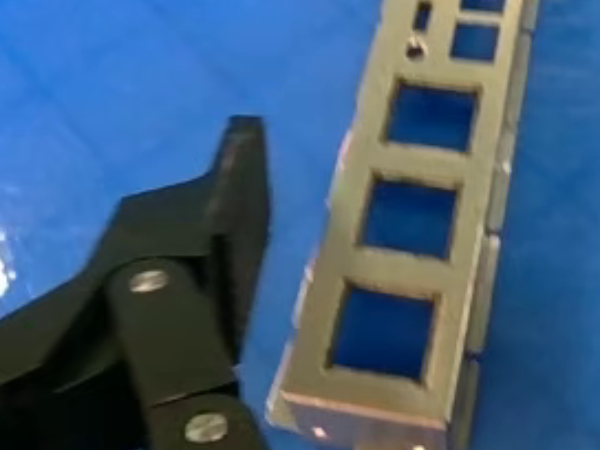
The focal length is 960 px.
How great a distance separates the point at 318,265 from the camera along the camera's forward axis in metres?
0.164

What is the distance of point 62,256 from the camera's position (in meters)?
0.201

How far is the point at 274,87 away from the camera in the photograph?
212mm

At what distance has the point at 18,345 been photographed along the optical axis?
0.118 meters

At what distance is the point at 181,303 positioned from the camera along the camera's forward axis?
0.394 feet

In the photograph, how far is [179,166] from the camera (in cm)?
20.7

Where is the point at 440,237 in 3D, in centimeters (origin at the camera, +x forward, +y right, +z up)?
(17.5, 2.6, -0.2)

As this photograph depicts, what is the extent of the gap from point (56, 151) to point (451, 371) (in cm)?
10.7

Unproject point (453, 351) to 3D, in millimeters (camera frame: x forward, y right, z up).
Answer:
(152, 24, -20)

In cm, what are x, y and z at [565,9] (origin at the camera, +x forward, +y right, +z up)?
(20.8, 6.0, 4.8)

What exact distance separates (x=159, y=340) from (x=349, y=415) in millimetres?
48

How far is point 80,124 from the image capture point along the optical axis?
0.217 meters

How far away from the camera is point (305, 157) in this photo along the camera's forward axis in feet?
0.663

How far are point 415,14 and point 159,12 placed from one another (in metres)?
0.070

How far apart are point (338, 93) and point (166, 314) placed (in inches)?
3.99

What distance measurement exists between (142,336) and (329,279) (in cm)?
5.3

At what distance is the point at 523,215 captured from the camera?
186 millimetres
